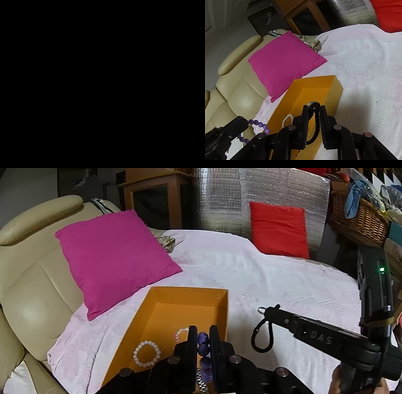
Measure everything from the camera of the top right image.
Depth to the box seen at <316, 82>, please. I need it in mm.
355

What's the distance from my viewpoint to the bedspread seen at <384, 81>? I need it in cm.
22.2

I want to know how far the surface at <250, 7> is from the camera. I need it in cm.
294.9

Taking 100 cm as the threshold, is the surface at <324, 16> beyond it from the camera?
No

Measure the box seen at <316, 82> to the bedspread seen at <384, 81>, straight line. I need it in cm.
23.1

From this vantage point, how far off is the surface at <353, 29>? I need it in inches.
20.5

